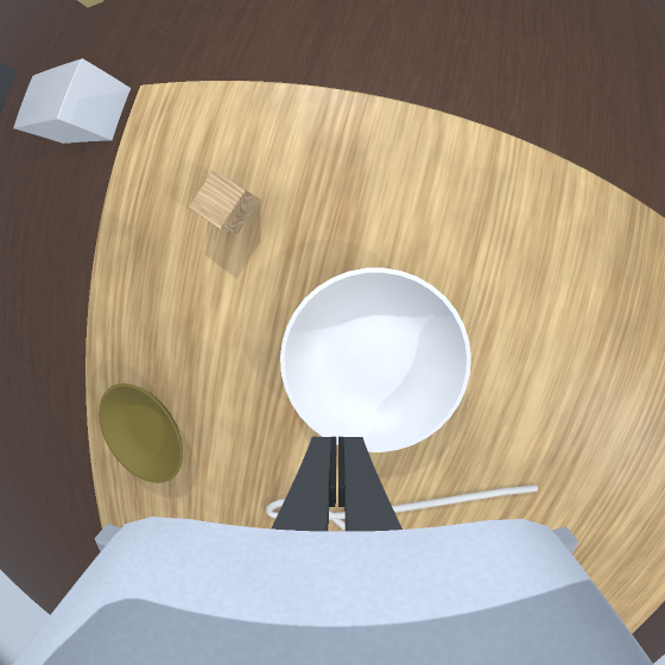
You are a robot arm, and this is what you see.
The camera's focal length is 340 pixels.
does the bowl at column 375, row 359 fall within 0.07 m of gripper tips nope
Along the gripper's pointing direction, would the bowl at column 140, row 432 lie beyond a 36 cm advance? nope
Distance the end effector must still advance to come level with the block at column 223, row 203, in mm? 113 mm
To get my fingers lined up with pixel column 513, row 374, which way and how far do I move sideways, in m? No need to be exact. 0.14 m right
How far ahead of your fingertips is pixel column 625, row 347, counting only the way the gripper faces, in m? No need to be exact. 0.11 m
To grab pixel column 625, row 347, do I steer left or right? right
